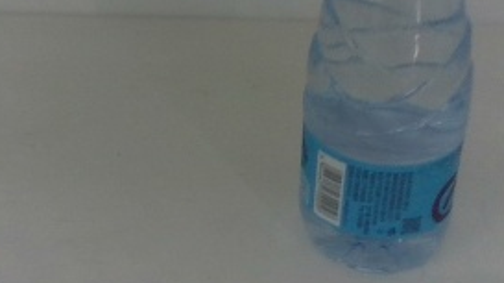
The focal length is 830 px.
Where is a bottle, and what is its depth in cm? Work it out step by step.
Pixel: (388, 84)
Edges: (308, 57), (471, 78)
Span in pixels = √((471 − 308)² + (78 − 57)²) = 164 px
Real span ≈ 6.2 cm
Distance = focal length × real span ÷ span in pixels = 830 × 6.2 ÷ 164 = 31.4 cm
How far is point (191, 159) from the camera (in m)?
0.430
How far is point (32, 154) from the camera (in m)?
0.435
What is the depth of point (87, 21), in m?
0.555
